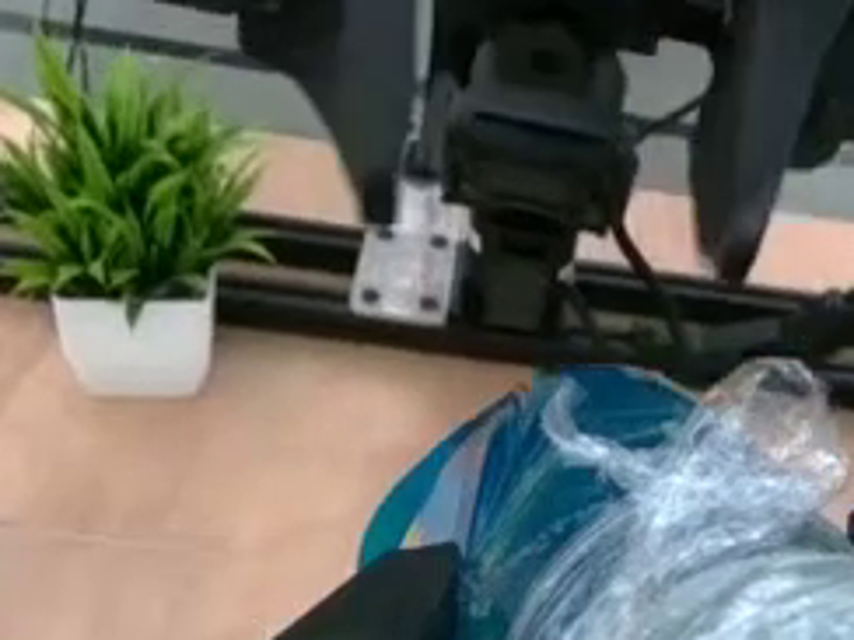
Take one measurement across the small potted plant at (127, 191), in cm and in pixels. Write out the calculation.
Actual size ~ 11.8 cm
Edge pixels: (56, 329), (181, 87)
Apparent size = sqrt((181 - 56)**2 + (329 - 87)**2) = 272 px
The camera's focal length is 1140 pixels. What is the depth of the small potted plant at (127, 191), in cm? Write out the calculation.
Depth = focal length * actual size / apparent size = 1140 * 11.8 / 272 = 49.5 cm
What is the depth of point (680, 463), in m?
0.091
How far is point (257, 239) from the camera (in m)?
0.608
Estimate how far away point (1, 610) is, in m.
0.445
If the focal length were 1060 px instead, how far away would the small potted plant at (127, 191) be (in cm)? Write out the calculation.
Depth = focal length * actual size / apparent size = 1060 * 11.8 / 272 = 46.0 cm
